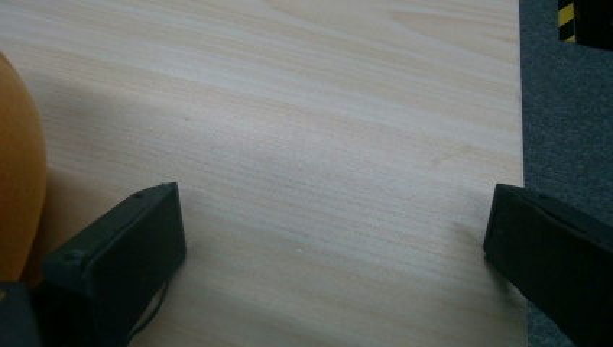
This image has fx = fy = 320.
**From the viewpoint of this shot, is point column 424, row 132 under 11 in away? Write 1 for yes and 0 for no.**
1

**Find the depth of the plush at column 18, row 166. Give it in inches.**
2.8 in

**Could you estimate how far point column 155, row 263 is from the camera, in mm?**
72 mm

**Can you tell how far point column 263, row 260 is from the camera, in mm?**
99 mm

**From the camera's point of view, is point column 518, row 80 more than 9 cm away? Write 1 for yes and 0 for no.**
1

